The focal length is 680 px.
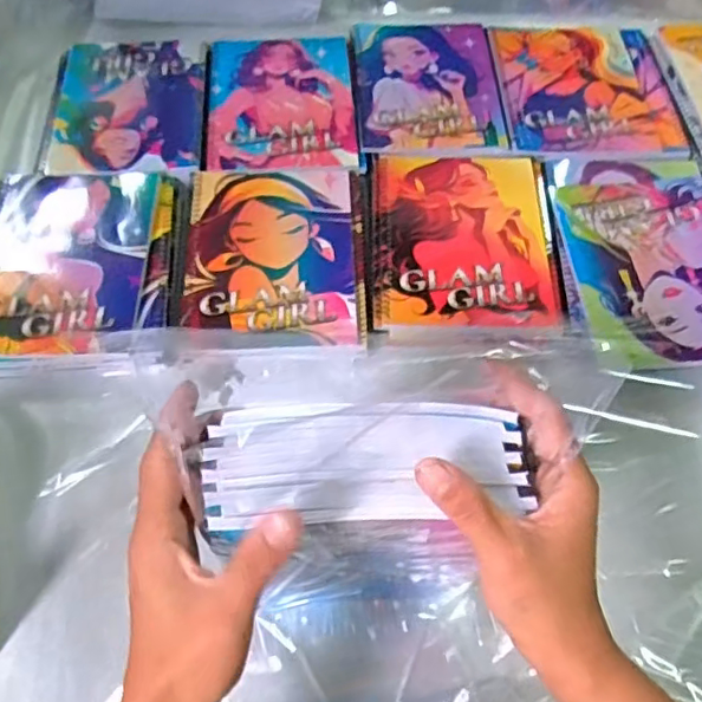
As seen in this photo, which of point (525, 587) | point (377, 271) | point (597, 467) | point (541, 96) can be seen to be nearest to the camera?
point (525, 587)

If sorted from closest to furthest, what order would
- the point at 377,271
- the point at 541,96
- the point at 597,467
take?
the point at 597,467
the point at 377,271
the point at 541,96

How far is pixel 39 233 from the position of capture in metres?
0.612

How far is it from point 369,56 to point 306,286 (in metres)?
0.310

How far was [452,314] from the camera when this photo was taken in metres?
0.574

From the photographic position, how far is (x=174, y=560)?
0.301 m

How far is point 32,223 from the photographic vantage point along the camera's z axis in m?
0.619

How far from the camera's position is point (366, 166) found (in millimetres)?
669

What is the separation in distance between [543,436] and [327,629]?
0.240 metres

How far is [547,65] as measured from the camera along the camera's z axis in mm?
733

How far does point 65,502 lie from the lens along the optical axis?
19.97 inches

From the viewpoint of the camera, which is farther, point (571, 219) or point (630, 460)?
point (571, 219)

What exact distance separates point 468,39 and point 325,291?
1.237ft

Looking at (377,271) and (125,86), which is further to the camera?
(125,86)

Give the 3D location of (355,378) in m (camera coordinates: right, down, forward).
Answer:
(0.003, 0.023, 0.574)

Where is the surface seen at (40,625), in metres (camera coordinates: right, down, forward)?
(-0.215, 0.191, 0.474)

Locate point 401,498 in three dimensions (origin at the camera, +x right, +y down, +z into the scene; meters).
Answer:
(0.023, 0.068, 0.314)

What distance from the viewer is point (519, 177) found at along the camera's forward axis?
0.653m

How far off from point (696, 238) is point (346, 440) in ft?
1.463

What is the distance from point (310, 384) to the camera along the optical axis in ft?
1.871

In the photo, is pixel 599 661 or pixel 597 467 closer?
pixel 599 661

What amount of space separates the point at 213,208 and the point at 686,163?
0.455 meters

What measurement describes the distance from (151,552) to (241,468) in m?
0.054
